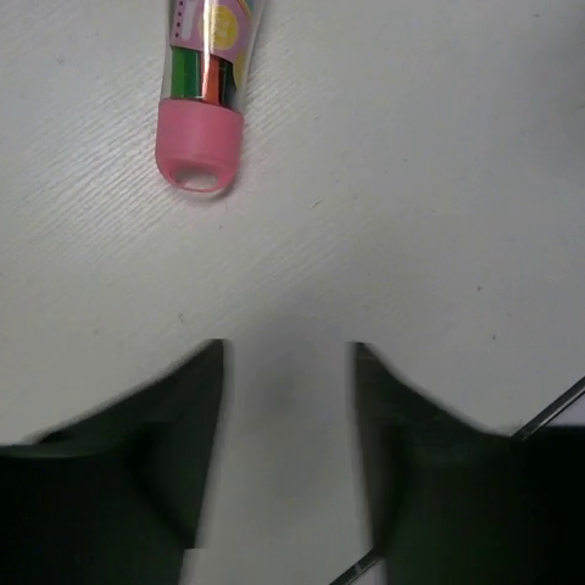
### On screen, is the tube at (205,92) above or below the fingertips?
above

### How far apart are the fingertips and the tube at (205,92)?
0.144 m

